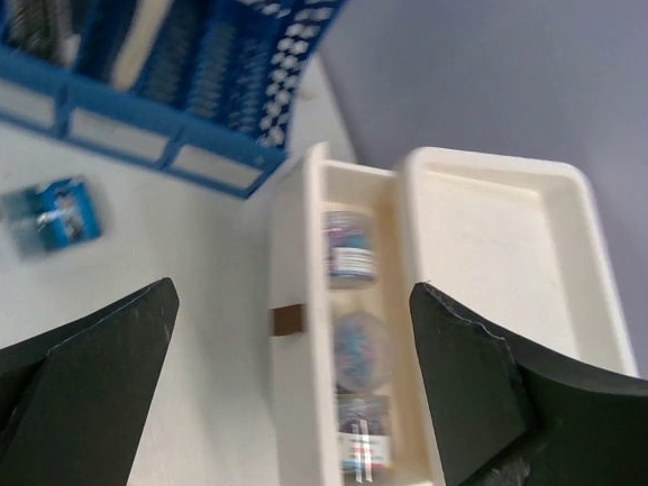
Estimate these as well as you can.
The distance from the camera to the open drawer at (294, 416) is 31.3 cm.
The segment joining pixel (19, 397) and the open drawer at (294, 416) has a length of 26.5 cm.
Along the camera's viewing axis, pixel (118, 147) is 43.8 cm out.
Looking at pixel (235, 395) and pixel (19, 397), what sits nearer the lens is pixel (19, 397).
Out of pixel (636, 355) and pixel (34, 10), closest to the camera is pixel (34, 10).
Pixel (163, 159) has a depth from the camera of 45.2 cm.
